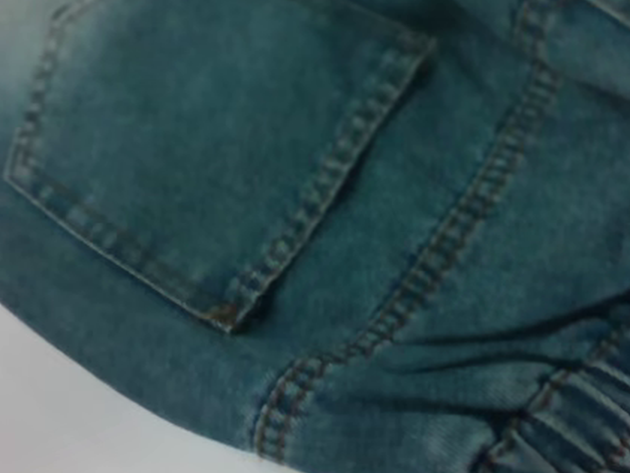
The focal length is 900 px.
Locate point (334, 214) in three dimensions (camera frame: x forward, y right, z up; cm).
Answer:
(28.8, 0.6, 0.7)

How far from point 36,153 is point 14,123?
0.019 metres

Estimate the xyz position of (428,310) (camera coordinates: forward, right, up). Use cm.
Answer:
(26.7, 3.4, -2.2)

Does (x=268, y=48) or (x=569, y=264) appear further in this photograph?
(x=268, y=48)

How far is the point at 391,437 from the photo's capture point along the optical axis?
25.7 centimetres

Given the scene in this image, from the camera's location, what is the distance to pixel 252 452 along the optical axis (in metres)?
0.273

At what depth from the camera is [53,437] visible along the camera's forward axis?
0.298 metres

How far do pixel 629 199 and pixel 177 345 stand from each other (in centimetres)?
14.5

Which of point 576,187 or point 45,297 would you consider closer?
point 576,187

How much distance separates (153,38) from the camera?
332 millimetres

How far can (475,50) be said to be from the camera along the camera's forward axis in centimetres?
28.7

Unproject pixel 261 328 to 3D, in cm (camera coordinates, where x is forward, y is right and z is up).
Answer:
(28.4, -1.7, -2.9)

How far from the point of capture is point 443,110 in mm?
286

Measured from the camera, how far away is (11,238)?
0.324 meters

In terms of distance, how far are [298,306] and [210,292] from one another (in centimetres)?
3.1

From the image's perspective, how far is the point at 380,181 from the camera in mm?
286

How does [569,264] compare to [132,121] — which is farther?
[132,121]

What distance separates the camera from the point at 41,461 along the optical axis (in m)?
0.297

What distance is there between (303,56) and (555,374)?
136 millimetres

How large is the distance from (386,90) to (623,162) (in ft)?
0.258

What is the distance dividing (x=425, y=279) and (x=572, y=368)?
0.049m
